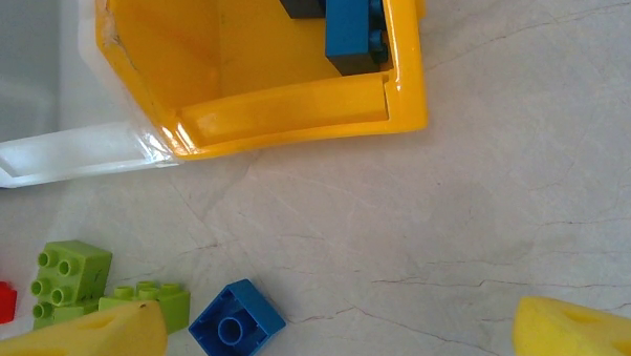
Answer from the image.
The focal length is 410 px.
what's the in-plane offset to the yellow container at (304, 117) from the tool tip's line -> Left 13 mm, up 13 mm.
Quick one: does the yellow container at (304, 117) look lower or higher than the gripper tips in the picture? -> Higher.
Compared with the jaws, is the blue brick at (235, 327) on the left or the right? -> Left.
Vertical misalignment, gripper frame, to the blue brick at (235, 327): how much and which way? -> Down 88 mm.
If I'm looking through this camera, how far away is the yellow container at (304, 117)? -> Approx. 177 mm.
